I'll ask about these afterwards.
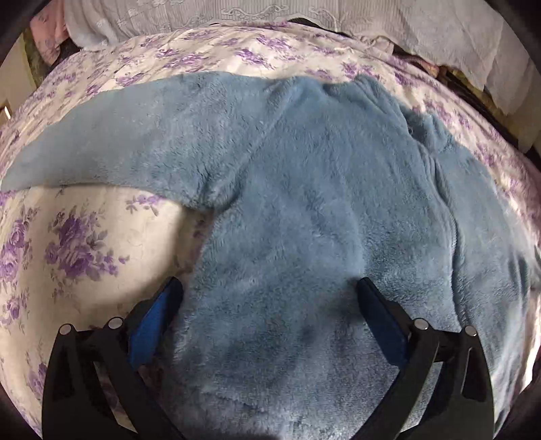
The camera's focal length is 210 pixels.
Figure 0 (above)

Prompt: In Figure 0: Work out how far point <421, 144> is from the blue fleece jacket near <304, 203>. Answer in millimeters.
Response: 178 millimeters.

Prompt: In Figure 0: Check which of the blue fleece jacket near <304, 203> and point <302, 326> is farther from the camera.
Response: The blue fleece jacket near <304, 203>.

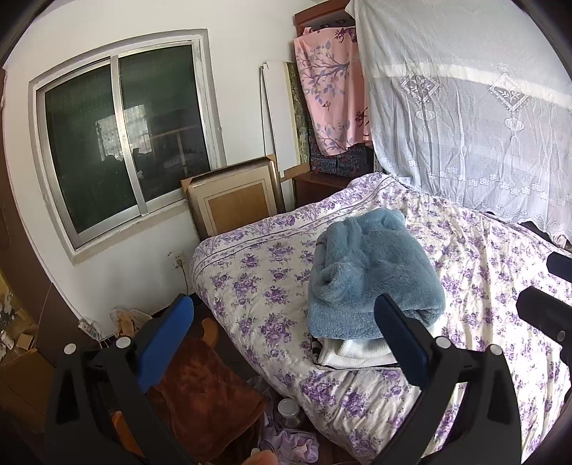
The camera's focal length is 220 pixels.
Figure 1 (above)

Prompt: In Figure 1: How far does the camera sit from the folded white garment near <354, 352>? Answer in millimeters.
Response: 245 millimeters.

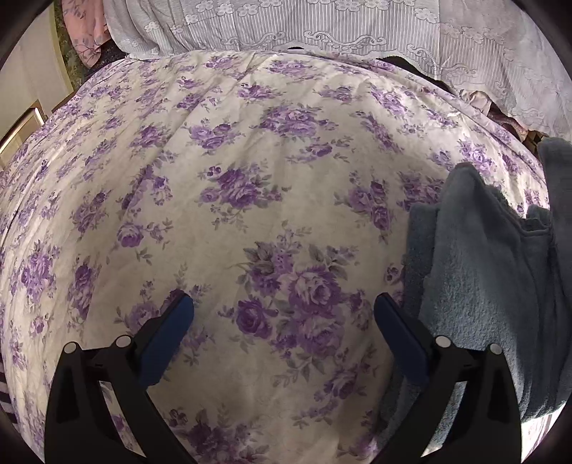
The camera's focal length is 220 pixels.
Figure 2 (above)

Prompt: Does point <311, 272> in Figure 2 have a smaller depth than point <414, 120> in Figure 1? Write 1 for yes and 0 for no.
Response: 1

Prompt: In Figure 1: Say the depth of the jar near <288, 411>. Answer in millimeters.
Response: 381 millimeters.

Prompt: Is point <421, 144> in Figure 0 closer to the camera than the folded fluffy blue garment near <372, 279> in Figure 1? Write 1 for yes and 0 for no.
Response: 1

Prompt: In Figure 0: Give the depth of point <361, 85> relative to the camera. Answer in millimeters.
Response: 174 millimeters.

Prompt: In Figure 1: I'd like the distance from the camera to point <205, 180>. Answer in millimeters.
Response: 1276 millimeters.

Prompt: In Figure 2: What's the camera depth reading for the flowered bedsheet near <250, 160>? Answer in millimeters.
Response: 166 millimeters.

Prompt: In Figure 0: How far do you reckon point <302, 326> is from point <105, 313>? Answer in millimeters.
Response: 94 millimeters.

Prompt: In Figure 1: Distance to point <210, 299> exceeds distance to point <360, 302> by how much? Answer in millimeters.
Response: 337 millimeters.

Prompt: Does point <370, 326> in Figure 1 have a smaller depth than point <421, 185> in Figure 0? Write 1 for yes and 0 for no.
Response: 0

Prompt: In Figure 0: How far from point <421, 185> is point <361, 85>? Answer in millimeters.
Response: 129 millimeters.

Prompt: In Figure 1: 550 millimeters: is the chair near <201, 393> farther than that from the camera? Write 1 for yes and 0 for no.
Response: 0

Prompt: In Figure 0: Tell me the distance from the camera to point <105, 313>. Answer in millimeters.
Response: 71 millimeters.

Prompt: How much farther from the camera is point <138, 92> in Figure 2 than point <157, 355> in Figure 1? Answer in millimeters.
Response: 234 millimeters.

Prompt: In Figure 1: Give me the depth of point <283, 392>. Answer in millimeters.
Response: 395 millimeters.

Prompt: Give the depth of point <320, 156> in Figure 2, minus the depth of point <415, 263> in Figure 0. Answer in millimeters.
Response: 69 millimeters.

